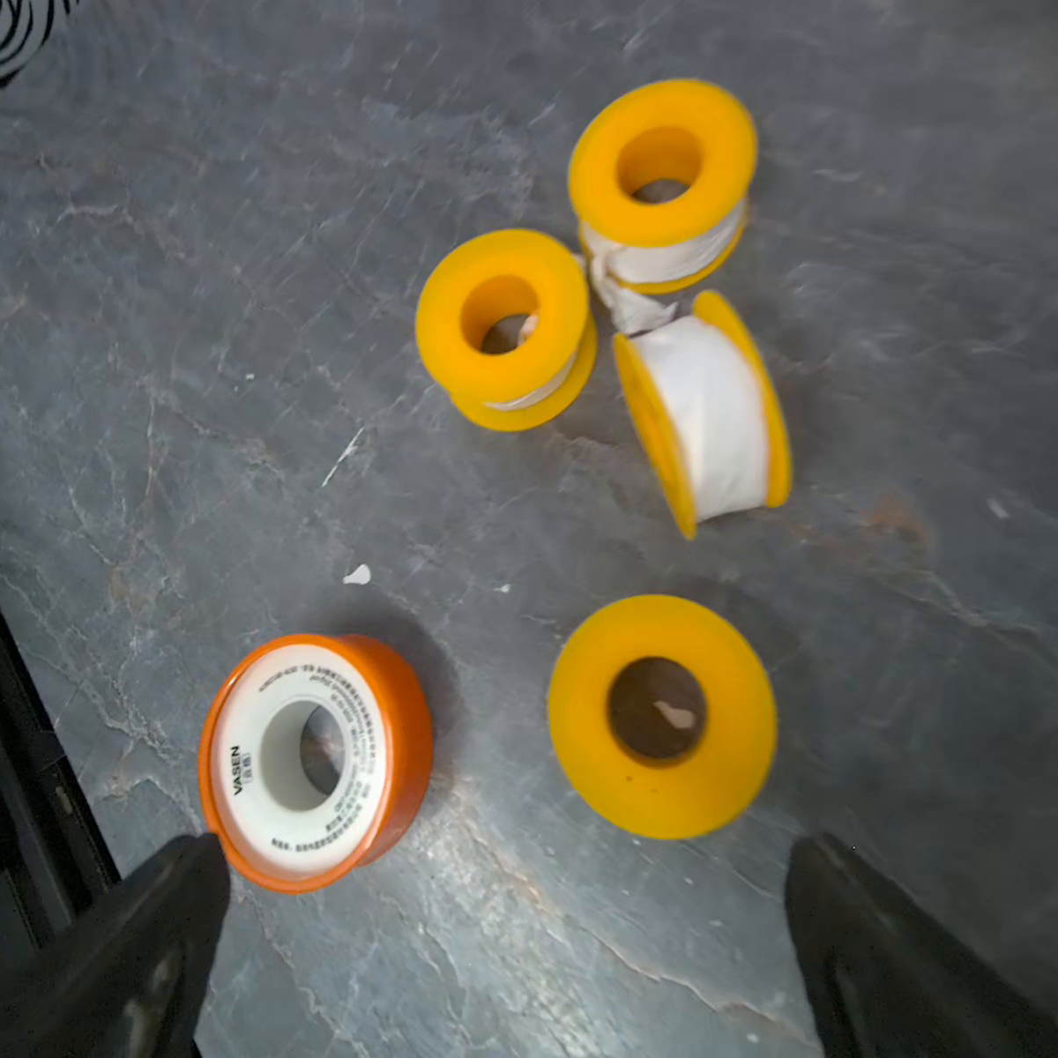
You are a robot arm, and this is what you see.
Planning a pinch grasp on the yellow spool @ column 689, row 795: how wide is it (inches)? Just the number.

2.3

